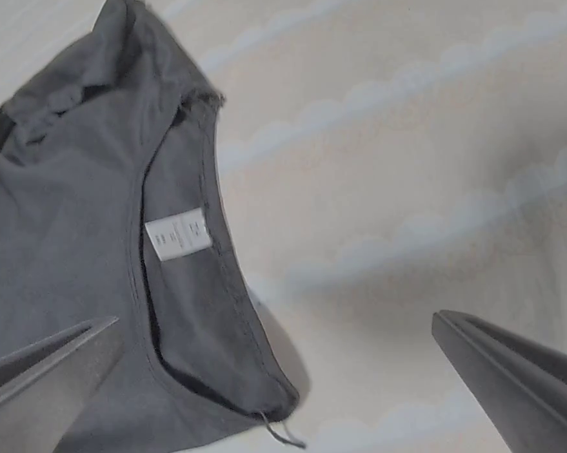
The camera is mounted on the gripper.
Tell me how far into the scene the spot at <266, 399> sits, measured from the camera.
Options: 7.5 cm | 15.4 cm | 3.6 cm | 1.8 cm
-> 15.4 cm
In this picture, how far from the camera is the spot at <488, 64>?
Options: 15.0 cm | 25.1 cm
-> 15.0 cm
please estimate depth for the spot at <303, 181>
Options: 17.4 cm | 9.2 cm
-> 17.4 cm
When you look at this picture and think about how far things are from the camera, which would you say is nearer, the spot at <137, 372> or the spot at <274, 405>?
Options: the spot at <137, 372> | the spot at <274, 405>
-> the spot at <274, 405>
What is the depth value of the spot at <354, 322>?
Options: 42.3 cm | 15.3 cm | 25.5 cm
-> 15.3 cm
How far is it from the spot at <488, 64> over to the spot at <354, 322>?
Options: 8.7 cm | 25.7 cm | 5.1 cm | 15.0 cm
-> 15.0 cm
